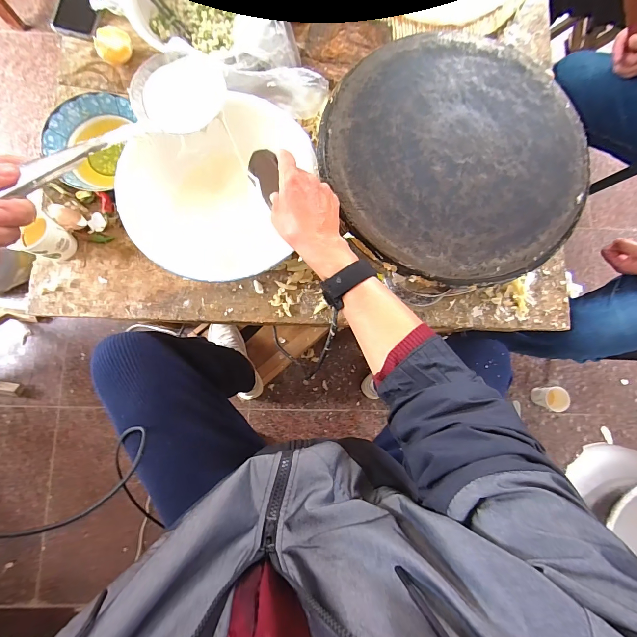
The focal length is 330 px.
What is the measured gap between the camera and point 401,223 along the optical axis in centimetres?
43.7

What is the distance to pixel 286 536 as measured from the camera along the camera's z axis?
11.37 inches

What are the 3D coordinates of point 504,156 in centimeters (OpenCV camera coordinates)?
(25.2, -22.0, 44.4)

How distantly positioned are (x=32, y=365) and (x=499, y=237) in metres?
1.27

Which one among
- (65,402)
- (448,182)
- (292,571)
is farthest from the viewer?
(65,402)

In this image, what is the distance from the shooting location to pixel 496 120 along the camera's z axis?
0.45m

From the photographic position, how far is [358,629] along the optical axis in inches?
6.77

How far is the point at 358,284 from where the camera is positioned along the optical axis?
1.108 feet

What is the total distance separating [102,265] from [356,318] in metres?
0.47

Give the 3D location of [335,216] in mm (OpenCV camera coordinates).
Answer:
(20, -119, 381)

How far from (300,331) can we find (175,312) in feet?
1.39

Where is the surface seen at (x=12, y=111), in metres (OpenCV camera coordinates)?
(-1.043, -0.707, 1.113)

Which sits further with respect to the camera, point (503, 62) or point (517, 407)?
point (517, 407)

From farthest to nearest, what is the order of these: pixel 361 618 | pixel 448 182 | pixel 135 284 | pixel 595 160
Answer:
pixel 595 160 > pixel 135 284 > pixel 448 182 > pixel 361 618

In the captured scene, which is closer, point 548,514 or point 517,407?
point 548,514

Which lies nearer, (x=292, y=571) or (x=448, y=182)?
(x=292, y=571)

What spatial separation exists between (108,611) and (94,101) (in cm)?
71.0

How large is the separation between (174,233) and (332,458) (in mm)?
404

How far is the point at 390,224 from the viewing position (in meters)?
0.44

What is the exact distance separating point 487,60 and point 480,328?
40.7cm

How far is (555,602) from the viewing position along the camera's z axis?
14.6 cm

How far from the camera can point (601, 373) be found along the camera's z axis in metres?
1.05

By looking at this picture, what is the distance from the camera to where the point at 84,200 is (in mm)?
572
